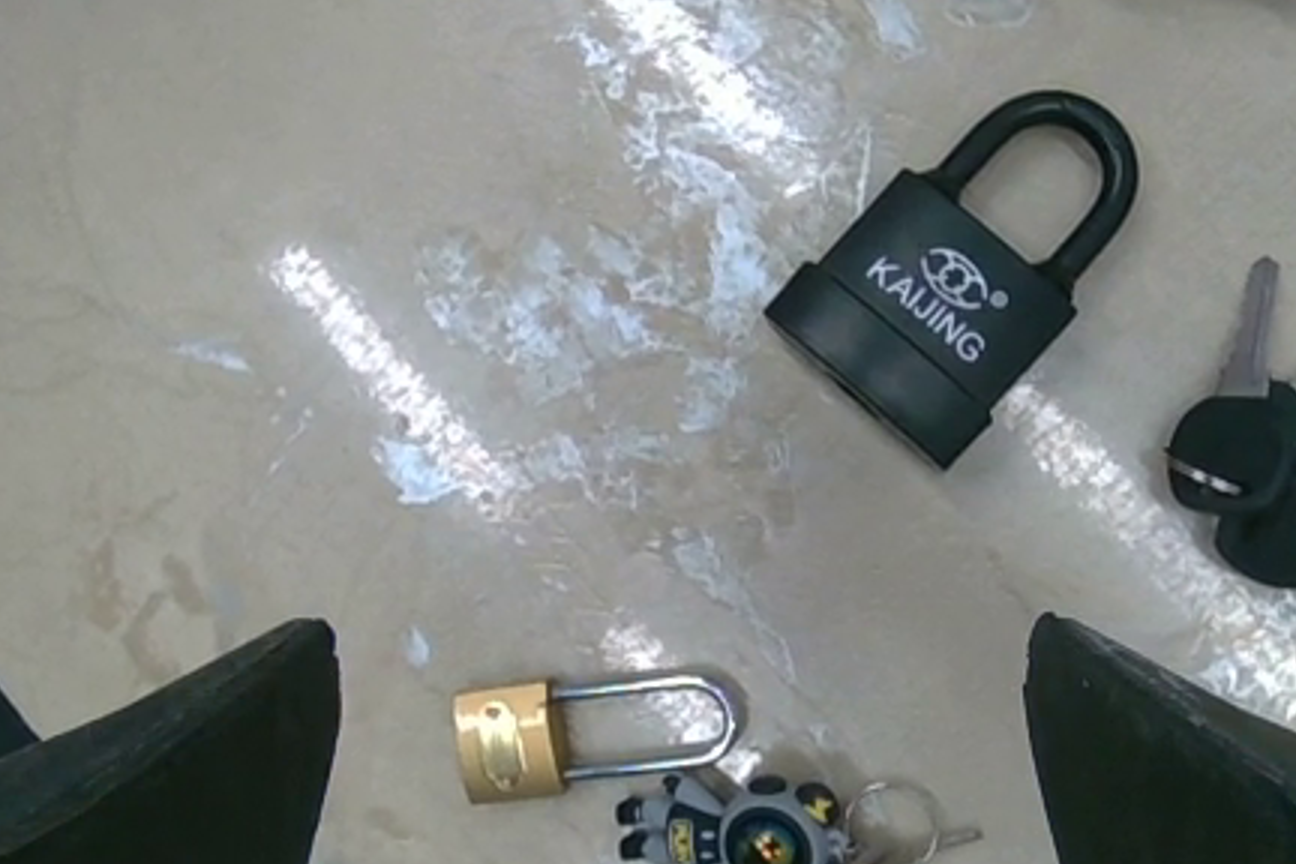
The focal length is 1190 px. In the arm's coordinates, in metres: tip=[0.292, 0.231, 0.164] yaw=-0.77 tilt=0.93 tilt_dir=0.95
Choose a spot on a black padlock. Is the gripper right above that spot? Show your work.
Black padlock: at (922, 316)
Spot straight below the gripper: (801, 596)
Gap right in the image ~ 0.031 m
Gap up in the image ~ 0.064 m
Image right, in the arm's axes = (cos(yaw), sin(yaw)) = (cos(-0.77), sin(-0.77)) = (0.718, -0.696)
Image up, in the arm's axes = (-sin(yaw), cos(yaw)) = (0.696, 0.718)
Move = gap right * image right + gap up * image up = 0.031 * (0.718, -0.696) + 0.064 * (0.696, 0.718) = (0.067, 0.024) m
New position = tip + move = (0.292, 0.231) + (0.067, 0.024) = (0.359, 0.255) m
Distance to move = sqrt(0.067**2 + 0.024**2) = 0.071 m
Lined up (within 0.02 m)? 0.071 >= 0.02, so no
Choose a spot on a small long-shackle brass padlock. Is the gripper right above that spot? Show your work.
Small long-shackle brass padlock: at (517, 751)
Spot straight below the gripper: (801, 596)
Gap right in the image ~ -0.071 m
Gap up in the image ~ -0.040 m
Image right, in the arm's axes = (cos(yaw), sin(yaw)) = (cos(-0.77), sin(-0.77)) = (0.718, -0.696)
Image up, in the arm's axes = (-sin(yaw), cos(yaw)) = (0.696, 0.718)
Move = gap right * image right + gap up * image up = -0.071 * (0.718, -0.696) + (-0.040) * (0.696, 0.718) = (-0.079, 0.021) m
New position = tip + move = (0.292, 0.231) + (-0.079, 0.021) = (0.213, 0.252) m
Distance to move = sqrt((-0.079)**2 + 0.021**2) = 0.082 m
Lined up (within 0.02 m)? 0.082 >= 0.02, so no
